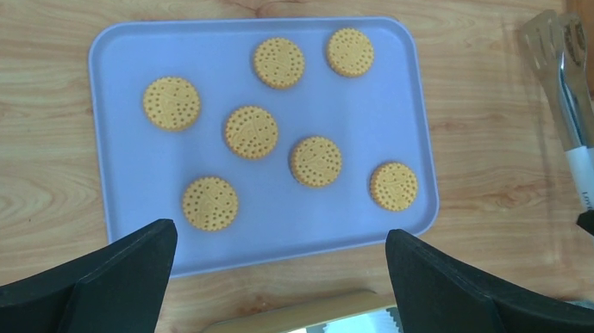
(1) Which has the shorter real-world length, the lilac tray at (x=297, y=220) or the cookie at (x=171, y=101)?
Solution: The cookie
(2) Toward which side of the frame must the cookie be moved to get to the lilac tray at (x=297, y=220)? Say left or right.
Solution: Right
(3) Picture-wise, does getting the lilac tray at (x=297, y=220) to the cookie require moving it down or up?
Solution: Up
